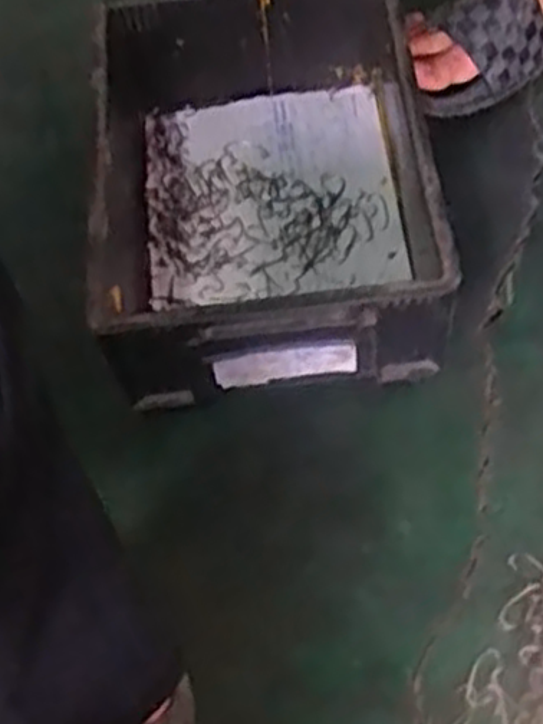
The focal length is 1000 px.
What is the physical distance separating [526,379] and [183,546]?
0.291 metres

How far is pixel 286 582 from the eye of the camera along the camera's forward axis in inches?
26.84

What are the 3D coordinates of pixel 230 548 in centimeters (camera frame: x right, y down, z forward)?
(-2.9, 13.1, 69.5)

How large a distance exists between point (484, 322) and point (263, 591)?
0.913ft

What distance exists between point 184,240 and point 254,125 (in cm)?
13.7

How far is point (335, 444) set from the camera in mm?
734

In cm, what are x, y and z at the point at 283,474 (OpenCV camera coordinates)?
(0.9, 8.3, 72.5)

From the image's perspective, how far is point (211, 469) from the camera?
72.6cm

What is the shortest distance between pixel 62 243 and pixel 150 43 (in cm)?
18.8

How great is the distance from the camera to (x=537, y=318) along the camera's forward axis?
79.3 centimetres

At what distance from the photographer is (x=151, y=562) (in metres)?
0.690

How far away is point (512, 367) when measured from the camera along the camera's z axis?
0.770 m

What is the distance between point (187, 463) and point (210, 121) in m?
0.343

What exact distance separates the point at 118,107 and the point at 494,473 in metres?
0.459

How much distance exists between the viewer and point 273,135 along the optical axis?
90.3cm

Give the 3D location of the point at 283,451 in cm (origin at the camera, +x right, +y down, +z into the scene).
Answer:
(0.9, 6.7, 73.2)

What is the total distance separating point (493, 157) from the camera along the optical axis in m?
0.873

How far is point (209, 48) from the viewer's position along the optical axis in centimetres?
88.2
